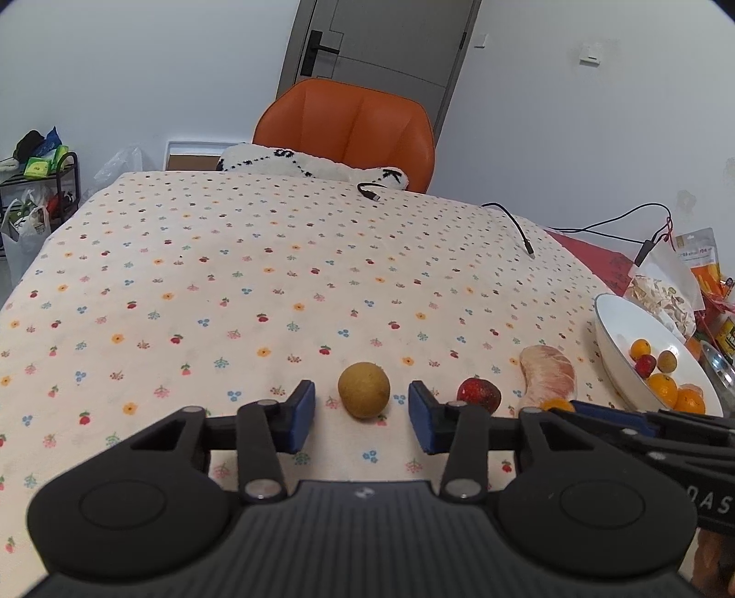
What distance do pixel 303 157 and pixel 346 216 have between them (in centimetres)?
49.7

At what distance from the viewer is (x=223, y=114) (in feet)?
4.308

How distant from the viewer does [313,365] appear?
0.191 m

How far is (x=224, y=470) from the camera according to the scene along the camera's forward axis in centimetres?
12.6

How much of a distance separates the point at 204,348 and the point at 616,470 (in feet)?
0.627

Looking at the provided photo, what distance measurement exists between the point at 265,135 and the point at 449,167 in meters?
1.125

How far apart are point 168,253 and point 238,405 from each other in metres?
0.155

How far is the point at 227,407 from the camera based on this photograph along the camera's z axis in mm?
152

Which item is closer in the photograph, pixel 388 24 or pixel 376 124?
pixel 376 124

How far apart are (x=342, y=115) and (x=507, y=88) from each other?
0.890 metres

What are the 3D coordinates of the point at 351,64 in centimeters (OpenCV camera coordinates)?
(-6.3, -115.7, 132.9)

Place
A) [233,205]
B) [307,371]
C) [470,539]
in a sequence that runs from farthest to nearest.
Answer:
[233,205], [307,371], [470,539]

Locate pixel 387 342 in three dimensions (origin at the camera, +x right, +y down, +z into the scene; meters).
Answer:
(0.015, 0.023, 0.222)

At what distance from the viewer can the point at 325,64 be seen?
1296 millimetres

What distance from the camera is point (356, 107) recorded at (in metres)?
0.828

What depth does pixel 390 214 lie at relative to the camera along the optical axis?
1.379ft

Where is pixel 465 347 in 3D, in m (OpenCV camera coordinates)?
(0.073, 0.029, 0.238)

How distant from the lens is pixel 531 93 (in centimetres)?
106.8

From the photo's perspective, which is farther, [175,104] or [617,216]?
[175,104]

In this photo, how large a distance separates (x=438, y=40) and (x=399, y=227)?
1629 mm

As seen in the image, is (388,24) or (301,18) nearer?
(301,18)

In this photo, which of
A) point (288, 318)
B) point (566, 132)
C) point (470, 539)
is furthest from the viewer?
point (566, 132)

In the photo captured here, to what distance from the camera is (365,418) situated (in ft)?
0.555
